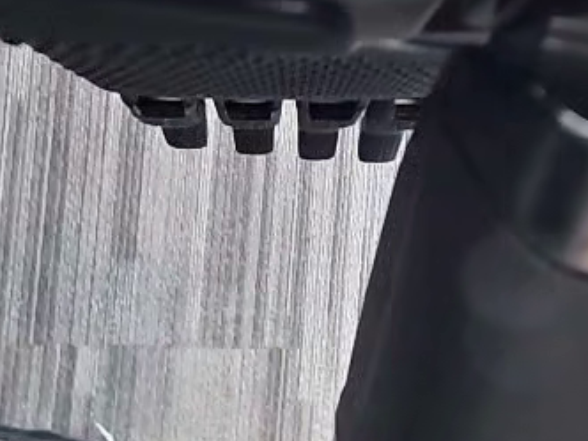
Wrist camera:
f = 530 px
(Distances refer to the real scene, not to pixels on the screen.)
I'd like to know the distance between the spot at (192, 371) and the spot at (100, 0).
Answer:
about 60.2 centimeters
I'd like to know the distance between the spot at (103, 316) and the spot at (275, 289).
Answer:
about 19.9 centimeters
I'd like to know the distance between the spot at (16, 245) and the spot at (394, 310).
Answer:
about 58.5 centimeters
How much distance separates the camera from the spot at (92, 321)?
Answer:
about 58.1 centimeters
